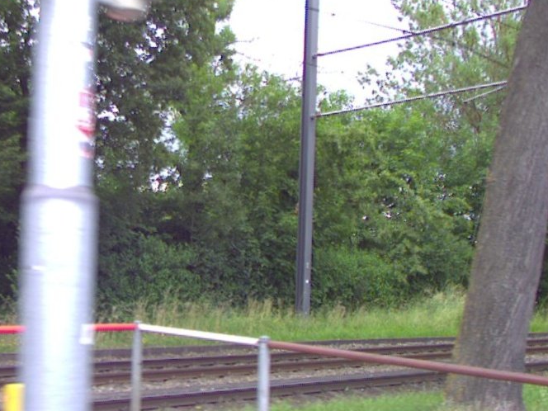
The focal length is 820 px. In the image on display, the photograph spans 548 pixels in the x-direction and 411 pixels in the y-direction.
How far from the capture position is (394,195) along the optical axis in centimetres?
3324

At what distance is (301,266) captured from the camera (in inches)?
922

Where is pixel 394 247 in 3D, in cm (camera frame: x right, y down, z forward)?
(407, 147, 3119)

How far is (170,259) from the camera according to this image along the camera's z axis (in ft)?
74.7

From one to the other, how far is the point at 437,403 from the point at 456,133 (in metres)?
30.2

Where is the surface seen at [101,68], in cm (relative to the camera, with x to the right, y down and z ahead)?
(-52, -41, 252)

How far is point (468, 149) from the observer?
119 feet

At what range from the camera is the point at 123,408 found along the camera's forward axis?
9546mm

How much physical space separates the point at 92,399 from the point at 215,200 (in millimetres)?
14830

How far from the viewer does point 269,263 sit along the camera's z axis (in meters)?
25.1

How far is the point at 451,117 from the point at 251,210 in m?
17.0

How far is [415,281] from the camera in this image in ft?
101

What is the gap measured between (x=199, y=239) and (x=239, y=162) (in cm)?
246

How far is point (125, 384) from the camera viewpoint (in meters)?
11.6

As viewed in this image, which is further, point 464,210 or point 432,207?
point 464,210

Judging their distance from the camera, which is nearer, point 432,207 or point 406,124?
point 432,207

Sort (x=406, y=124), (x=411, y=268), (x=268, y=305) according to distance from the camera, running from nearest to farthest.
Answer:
(x=268, y=305) → (x=411, y=268) → (x=406, y=124)

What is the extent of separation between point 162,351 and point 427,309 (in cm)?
1280

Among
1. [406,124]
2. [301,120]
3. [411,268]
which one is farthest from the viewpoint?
[406,124]

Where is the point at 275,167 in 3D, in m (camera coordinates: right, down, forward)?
(-0.05, -1.10, 25.75)

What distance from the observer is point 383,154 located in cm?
3335

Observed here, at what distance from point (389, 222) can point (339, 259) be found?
3.17m
